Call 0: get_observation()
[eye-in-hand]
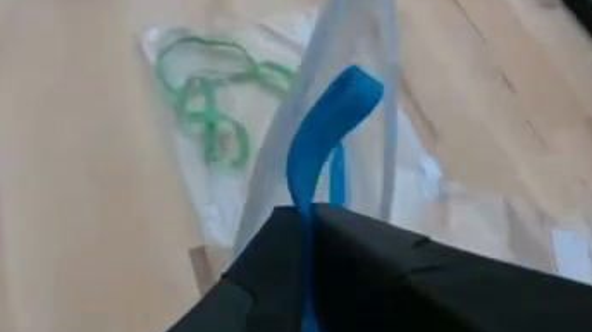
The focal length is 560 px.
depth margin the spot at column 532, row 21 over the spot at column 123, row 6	8.4 cm
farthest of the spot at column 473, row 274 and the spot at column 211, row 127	The spot at column 211, row 127
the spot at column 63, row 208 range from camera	29.3 cm
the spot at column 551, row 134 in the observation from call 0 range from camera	39.8 cm
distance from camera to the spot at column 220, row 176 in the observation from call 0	32.3 cm
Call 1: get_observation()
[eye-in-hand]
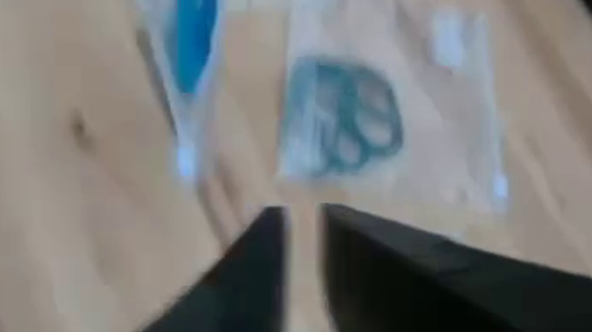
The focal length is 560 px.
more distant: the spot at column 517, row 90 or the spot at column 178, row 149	The spot at column 517, row 90
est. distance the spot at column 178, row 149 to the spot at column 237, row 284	26.5 cm
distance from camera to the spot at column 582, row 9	46.9 cm
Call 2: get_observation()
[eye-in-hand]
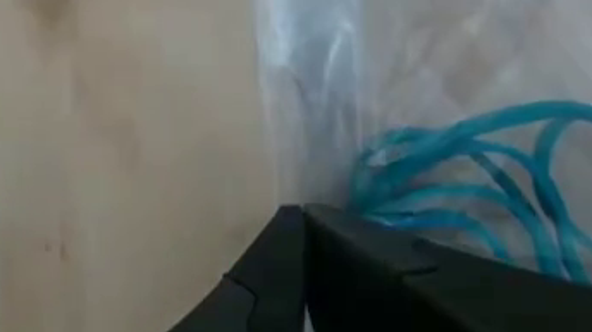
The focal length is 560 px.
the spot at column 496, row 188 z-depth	11.4 cm
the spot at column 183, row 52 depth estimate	11.0 cm
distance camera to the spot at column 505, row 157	11.4 cm
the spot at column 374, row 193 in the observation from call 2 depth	11.1 cm
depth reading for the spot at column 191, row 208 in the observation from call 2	10.8 cm
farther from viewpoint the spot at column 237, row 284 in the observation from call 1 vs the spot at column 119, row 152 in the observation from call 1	The spot at column 119, row 152 in the observation from call 1
